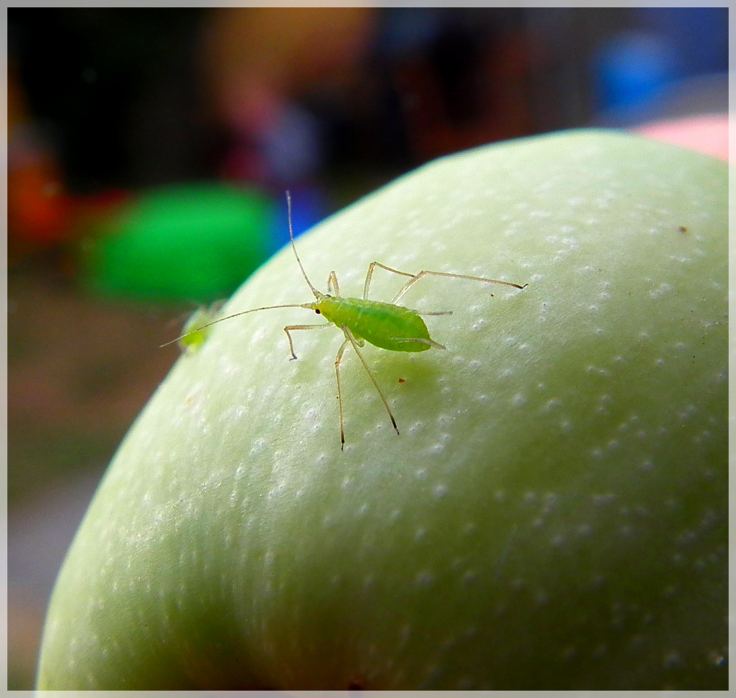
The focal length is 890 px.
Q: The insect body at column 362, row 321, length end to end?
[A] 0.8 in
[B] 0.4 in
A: B
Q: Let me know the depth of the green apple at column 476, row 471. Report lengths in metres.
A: 0.024 m
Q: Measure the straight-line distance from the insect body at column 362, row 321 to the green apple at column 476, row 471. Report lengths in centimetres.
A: 0.6 cm
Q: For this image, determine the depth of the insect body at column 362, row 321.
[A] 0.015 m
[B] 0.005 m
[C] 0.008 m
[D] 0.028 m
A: D
